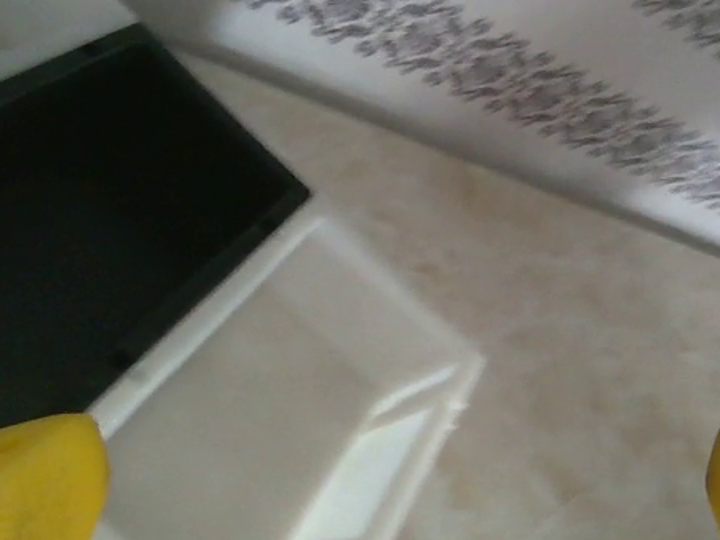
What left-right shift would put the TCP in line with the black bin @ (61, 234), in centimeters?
17cm left
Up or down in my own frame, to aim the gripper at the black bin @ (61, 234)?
Down
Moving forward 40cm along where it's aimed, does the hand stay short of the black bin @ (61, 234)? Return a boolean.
False
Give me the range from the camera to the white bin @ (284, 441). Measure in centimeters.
About 33cm
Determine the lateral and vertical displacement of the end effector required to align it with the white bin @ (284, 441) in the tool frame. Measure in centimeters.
6cm left; 17cm down
